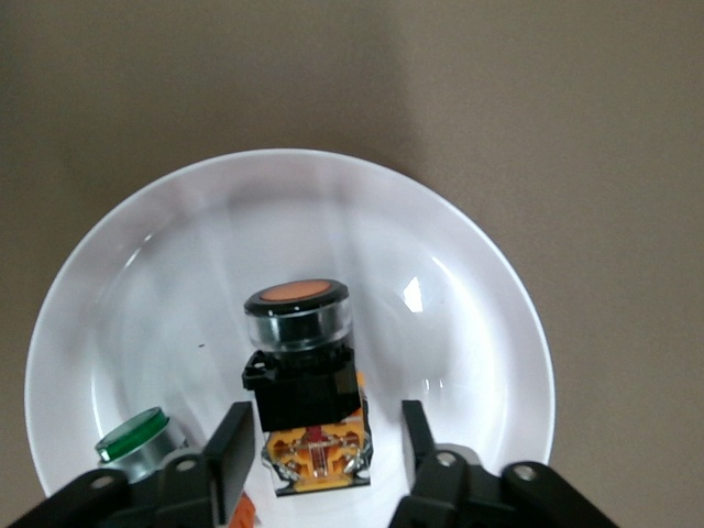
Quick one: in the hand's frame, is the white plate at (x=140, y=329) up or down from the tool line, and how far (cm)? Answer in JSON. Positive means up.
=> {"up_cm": 3.7}
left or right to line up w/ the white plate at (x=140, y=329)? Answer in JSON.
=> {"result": "left"}
